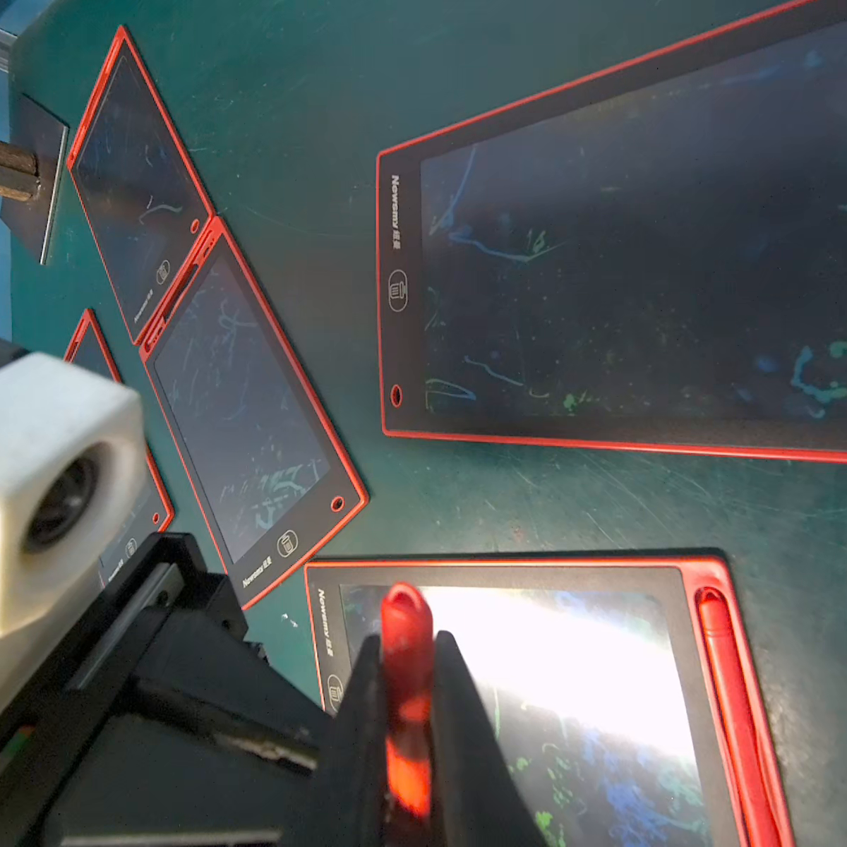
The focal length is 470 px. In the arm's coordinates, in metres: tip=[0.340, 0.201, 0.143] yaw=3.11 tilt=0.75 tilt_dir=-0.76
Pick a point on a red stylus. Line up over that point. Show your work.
Red stylus: at (409, 627)
Spot straight below the gripper: (421, 676)
Error right in the image ≈ 0.004 m
Error up in the image ≈ 0.013 m
Image right, in the arm's axes = (cos(yaw), sin(yaw)) = (cos(3.11), sin(3.11)) = (-1.000, 0.032)
Image up, in the arm's axes = (-sin(yaw), cos(yaw)) = (-0.032, -1.000)
Move = error right × image right + error up × image up = 0.004 × (-1.000, 0.032) + 0.013 × (-0.032, -1.000) = (-0.004, -0.013) m
Goal = tip + move = (0.340, 0.201) + (-0.004, -0.013) = (0.336, 0.188) m
Length of the move = √((-0.004)² + (-0.013)²) = 0.014 m
Already lined up (within 0.02 m)? 0.014 < 0.02, so yes
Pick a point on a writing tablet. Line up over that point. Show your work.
Writing tablet: at (263, 457)
Spot straight below the gripper: (421, 676)
Error right in the image ≈ -0.207 m
Error up in the image ≈ 0.017 m
Image right, in the arm's axes = (cos(yaw), sin(yaw)) = (cos(3.11), sin(3.11)) = (-1.000, 0.032)
Image up, in the arm's axes = (-sin(yaw), cos(yaw)) = (-0.032, -1.000)
Move = error right × image right + error up × image up = -0.207 × (-1.000, 0.032) + 0.017 × (-0.032, -1.000) = (0.206, -0.024) m
Goal = tip + move = (0.340, 0.201) + (0.206, -0.024) = (0.546, 0.177) m
Length of the move = √(0.206² + (-0.024)²) = 0.207 m
Already lined up (within 0.02 m)? 0.207 ≥ 0.02, so no
